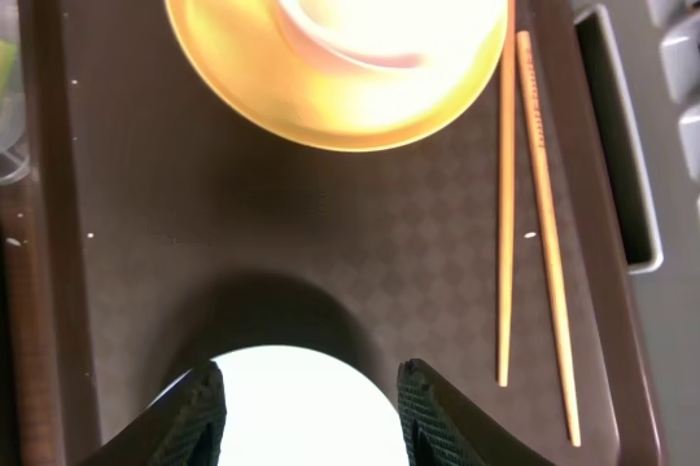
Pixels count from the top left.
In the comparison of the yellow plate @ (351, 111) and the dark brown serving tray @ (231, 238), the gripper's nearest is the dark brown serving tray.
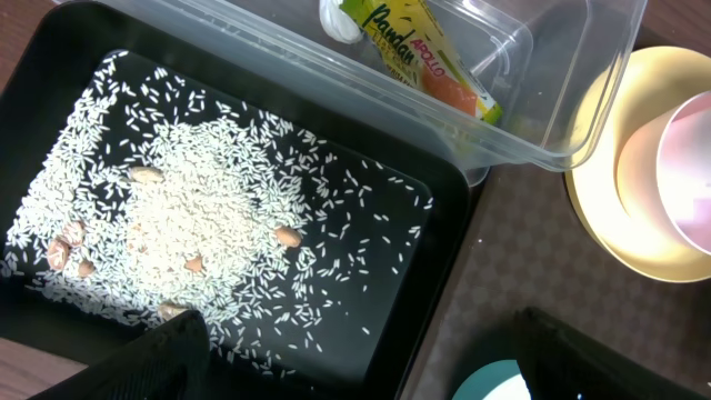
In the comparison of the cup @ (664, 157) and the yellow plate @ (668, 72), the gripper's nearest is the cup.
